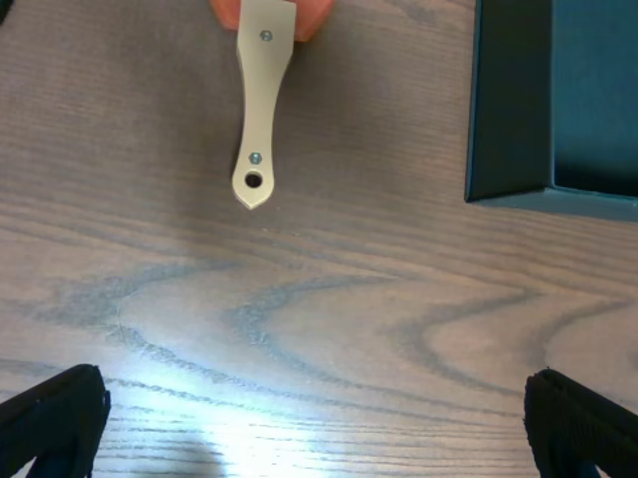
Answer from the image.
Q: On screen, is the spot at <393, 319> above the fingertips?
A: Yes.
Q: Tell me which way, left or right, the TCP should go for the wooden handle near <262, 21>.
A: Left!
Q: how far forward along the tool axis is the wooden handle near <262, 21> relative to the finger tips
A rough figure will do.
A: I'd say 0.22 meters.
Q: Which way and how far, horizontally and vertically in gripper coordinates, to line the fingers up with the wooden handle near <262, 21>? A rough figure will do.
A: You'd move 0.03 meters left and 0.08 meters up.
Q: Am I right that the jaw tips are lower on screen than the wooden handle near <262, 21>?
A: Yes.
